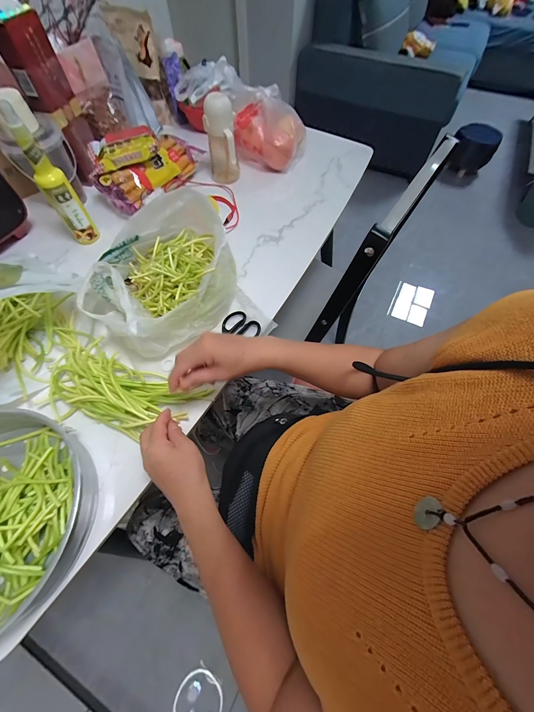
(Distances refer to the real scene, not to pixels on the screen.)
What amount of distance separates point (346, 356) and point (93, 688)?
122.5 centimetres

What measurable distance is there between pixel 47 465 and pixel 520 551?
50.4cm

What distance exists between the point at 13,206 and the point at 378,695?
890 millimetres

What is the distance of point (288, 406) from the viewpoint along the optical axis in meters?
0.58

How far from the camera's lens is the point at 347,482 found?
250mm

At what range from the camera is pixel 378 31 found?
1.54 metres

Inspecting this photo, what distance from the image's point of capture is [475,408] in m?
0.20

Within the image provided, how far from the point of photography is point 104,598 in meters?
0.94

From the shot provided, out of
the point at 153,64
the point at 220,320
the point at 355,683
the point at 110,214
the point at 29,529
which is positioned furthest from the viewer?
the point at 153,64

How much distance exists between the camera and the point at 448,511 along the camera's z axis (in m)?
0.17

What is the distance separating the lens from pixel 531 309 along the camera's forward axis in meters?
0.20

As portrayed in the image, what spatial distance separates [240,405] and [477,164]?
2.48 meters

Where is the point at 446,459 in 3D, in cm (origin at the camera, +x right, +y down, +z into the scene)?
(12.8, 7.3, 19.8)

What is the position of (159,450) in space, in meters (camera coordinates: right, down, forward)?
(-0.130, 0.115, 0.337)

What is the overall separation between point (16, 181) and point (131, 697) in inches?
57.27

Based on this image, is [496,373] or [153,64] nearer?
[496,373]

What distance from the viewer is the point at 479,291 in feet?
5.10

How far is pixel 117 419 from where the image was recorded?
0.42 metres

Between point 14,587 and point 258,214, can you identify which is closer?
point 14,587

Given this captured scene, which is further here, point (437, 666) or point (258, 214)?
point (258, 214)

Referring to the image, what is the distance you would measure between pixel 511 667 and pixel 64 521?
0.45 meters

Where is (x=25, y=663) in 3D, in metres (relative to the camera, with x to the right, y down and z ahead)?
(-0.646, 0.822, 0.742)

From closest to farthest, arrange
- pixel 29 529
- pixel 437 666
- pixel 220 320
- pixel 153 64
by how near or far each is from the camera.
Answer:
pixel 437 666
pixel 29 529
pixel 220 320
pixel 153 64
